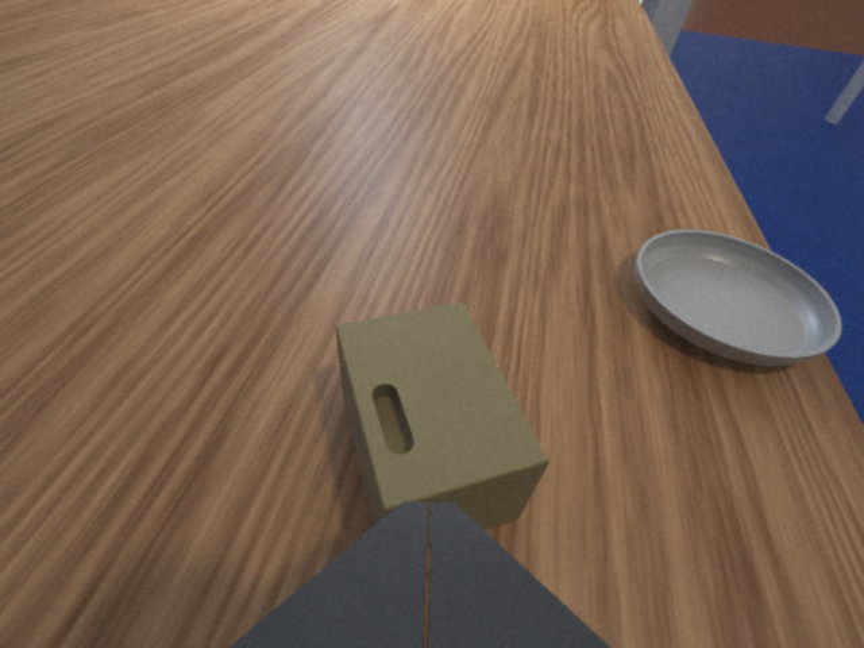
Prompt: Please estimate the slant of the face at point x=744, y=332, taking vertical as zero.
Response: About 90 degrees.

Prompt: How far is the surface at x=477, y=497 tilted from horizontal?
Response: About 90 degrees.

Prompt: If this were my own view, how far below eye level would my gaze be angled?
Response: About 46 degrees.

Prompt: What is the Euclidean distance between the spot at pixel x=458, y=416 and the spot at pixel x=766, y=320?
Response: About 7.9 inches.

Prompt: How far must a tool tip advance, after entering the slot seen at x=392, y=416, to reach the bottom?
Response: About 0.3 inches.

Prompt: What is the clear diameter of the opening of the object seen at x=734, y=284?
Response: About 3.8 inches.

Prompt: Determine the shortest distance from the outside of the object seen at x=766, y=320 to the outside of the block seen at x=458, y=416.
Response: About 4.3 inches.

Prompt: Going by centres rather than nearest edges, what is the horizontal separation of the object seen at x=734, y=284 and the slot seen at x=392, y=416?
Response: About 8.1 inches.

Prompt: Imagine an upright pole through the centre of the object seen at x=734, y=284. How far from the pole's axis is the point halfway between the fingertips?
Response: About 8.6 inches.

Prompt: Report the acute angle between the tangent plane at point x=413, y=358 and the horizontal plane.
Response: About 0 degrees.

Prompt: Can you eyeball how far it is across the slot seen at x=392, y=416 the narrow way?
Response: About 0.3 inches.

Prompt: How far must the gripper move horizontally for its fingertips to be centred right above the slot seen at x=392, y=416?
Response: About 1.5 inches.

